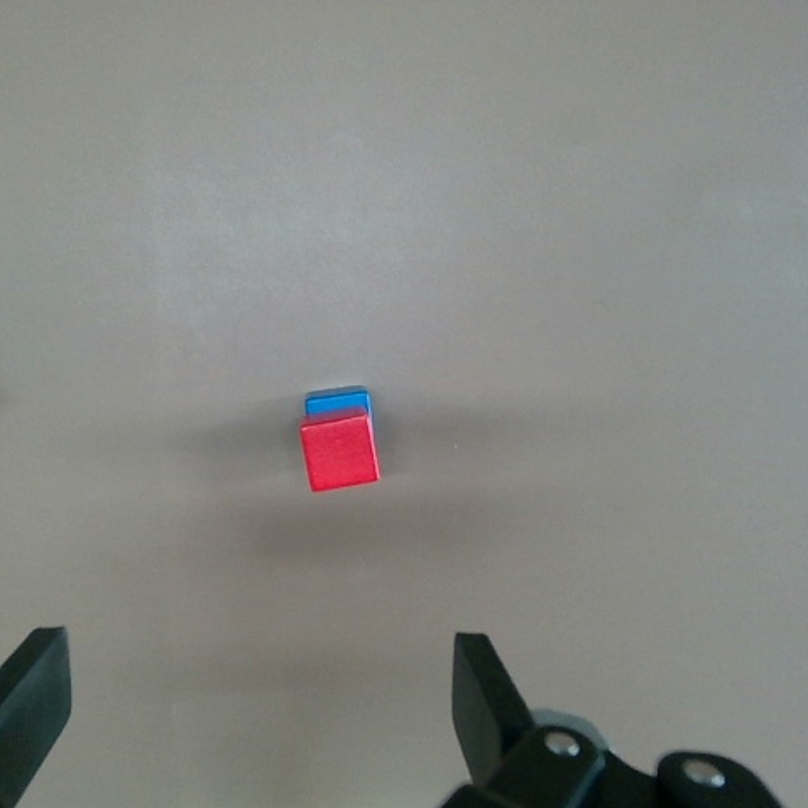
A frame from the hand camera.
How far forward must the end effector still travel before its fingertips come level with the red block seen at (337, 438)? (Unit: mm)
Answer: About 298 mm along the axis.
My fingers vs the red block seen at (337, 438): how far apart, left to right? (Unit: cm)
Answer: 3.2 cm right.
